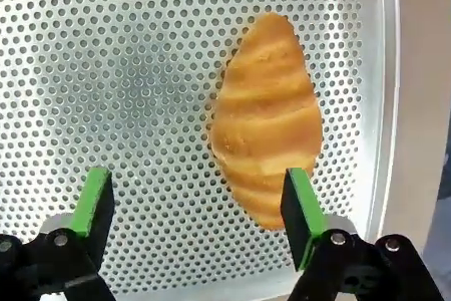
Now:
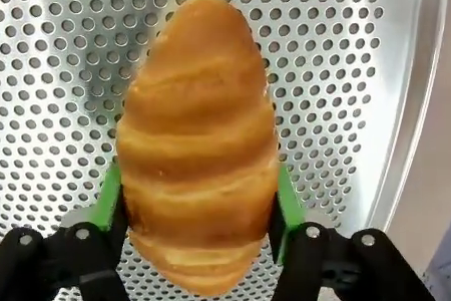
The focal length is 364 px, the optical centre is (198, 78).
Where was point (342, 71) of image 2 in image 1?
[340, 64]
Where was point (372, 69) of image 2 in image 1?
[358, 63]
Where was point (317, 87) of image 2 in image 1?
[326, 75]
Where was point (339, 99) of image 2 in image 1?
[340, 83]
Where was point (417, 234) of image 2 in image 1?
[412, 198]
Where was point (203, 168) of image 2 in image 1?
[278, 100]
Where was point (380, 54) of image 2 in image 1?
[362, 52]
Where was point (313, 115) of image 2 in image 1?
[325, 94]
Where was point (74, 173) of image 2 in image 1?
[173, 142]
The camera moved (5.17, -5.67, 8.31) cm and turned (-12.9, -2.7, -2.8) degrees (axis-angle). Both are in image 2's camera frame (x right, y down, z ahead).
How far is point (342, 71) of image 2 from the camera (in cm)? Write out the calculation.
Match in image 1: (340, 64)
Lens distortion: too large to triangulate
Depth ≈ 15.5 cm
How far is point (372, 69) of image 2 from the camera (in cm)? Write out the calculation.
Match in image 1: (358, 63)
Lens distortion: too large to triangulate
Depth ≈ 15.6 cm
